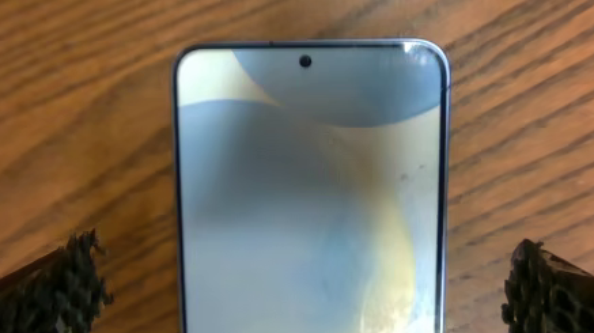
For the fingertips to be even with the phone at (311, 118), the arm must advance 3.4 centimetres.
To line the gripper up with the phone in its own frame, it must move 1.9 centimetres up.
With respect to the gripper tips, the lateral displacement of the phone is 0.2 centimetres right.
